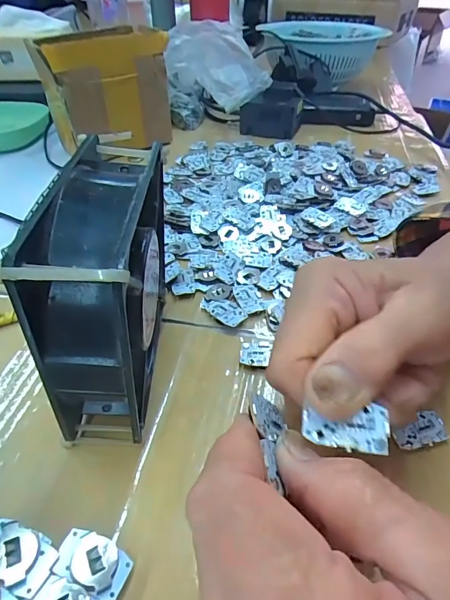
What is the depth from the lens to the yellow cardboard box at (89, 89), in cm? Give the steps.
Edge pixels: (25, 42), (168, 42)
Actual size parallel to the image plane ≈ 17.2 cm
Apparent size = 168 − 25 = 143 px
Focal length ≈ 380 px
Depth = focal length × actual size / apparent size = 380 × 17.2 / 143 = 45.7 cm
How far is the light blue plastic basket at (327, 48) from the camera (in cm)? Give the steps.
Edge pixels: (256, 28), (391, 35)
Actual size parallel to the image plane ≈ 24.9 cm
Apparent size = √((391 − 256)² + (35 − 28)²) = 135 px
Depth = focal length × actual size / apparent size = 380 × 24.9 / 135 = 70.1 cm
